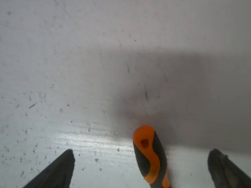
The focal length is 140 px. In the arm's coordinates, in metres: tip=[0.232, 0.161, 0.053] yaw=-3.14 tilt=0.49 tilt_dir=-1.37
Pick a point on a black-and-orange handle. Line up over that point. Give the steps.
Black-and-orange handle: pixel (150, 156)
Spot straight below the gripper: (142, 144)
Gap right in the picture ~ 0.006 m
Gap up in the picture ~ -0.009 m
Picture right, in the arm's axes = (cos(yaw), sin(yaw)) = (cos(-3.14), sin(-3.14)) = (-1.000, -0.002)
Picture up, in the arm's axes = (-sin(yaw), cos(yaw)) = (0.002, -1.000)
Move = gap right * picture right + gap up * picture up = 0.006 * (-1.000, -0.002) + (-0.009) * (0.002, -1.000) = (-0.006, 0.009) m
Target = tip + move = (0.232, 0.161) + (-0.006, 0.009) = (0.226, 0.170) m
Length of the move = sqrt((-0.006)**2 + 0.009**2) = 0.011 m
Lined up already (within 0.02 m)? 0.011 < 0.02, so yes
